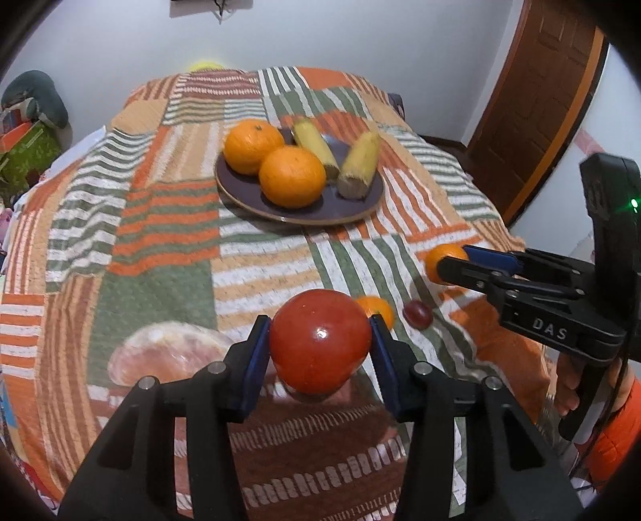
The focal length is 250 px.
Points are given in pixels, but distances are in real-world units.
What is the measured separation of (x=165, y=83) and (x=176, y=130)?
0.702 feet

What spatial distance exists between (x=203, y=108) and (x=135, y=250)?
33.8 centimetres

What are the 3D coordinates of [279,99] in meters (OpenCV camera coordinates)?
(-0.085, -0.322, 0.423)

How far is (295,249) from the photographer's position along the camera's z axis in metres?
0.212

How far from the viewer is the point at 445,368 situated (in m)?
0.161

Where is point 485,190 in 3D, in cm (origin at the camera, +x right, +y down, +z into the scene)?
(126.4, -52.6, 154.9)

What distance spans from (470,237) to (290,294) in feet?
0.773

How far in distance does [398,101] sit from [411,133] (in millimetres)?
1042

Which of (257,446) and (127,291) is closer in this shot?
(257,446)

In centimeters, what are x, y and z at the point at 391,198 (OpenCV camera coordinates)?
(8.5, -7.2, 28.7)

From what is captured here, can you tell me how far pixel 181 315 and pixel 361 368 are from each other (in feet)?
0.443

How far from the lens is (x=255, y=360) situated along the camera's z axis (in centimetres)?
8.2

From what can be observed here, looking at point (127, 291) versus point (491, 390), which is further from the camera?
point (127, 291)

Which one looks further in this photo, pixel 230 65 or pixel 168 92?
pixel 230 65

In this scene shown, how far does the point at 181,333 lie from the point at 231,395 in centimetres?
9.0

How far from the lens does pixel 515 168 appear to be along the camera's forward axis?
1.401 metres

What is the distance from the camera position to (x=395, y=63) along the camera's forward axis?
1.137 meters

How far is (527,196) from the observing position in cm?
89.3

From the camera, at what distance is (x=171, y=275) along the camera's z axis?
0.571 feet

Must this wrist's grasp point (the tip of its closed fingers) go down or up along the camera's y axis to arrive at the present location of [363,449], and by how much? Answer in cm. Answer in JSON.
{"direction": "down", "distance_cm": 7.6}

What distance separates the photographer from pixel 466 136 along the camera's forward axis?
177.3 cm

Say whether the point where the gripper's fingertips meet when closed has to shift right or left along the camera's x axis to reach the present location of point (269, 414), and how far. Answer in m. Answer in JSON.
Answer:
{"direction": "left", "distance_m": 0.030}

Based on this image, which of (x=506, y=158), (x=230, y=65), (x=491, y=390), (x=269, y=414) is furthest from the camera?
(x=506, y=158)

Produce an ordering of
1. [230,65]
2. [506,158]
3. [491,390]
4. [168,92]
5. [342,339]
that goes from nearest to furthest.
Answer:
[491,390] < [342,339] < [168,92] < [230,65] < [506,158]

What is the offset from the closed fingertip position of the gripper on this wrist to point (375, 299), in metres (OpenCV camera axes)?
(0.038, -0.006, 0.037)

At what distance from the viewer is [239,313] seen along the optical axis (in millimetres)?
168

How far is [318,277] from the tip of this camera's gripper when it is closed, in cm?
6.8
